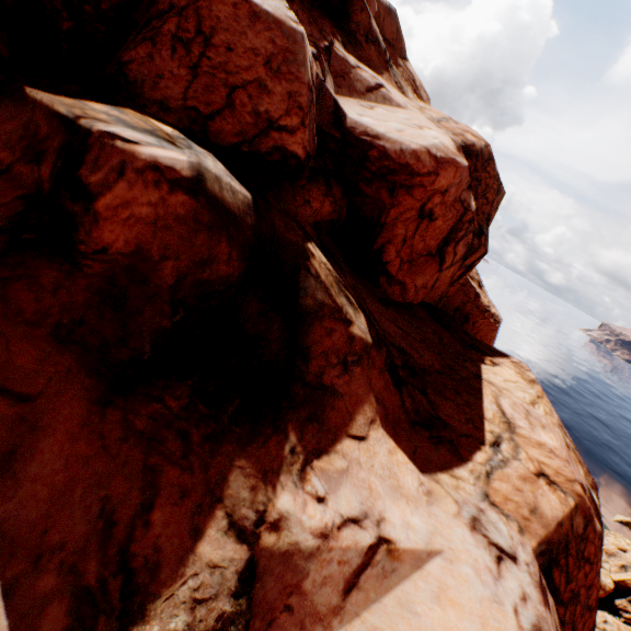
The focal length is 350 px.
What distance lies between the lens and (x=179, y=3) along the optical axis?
838 centimetres

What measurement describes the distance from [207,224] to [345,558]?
6.71 metres

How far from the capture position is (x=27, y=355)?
17.4 feet

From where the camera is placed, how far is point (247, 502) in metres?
6.22

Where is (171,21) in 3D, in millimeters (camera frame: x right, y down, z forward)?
(-3403, -6966, 8274)

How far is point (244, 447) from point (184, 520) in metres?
1.48

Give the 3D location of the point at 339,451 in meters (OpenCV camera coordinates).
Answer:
(0.54, 3.09, 7.96)

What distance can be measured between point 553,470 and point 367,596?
272 inches

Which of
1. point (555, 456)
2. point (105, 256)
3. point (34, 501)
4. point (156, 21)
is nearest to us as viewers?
point (34, 501)

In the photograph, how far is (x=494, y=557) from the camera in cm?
788

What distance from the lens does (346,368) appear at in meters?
9.07

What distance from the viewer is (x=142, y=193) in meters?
5.74

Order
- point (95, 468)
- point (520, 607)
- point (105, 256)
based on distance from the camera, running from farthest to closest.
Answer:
point (520, 607), point (105, 256), point (95, 468)

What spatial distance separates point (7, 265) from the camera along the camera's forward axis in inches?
216

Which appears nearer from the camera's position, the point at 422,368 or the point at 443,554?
the point at 443,554

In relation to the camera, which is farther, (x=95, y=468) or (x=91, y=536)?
(x=95, y=468)

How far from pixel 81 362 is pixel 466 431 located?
980cm

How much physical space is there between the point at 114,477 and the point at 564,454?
12940 mm

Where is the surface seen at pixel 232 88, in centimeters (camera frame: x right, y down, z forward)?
(-206, -567, 872)

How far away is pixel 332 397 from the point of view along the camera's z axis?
27.8 ft

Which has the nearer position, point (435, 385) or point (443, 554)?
point (443, 554)

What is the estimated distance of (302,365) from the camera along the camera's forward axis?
8.24 m

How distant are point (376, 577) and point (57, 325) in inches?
290
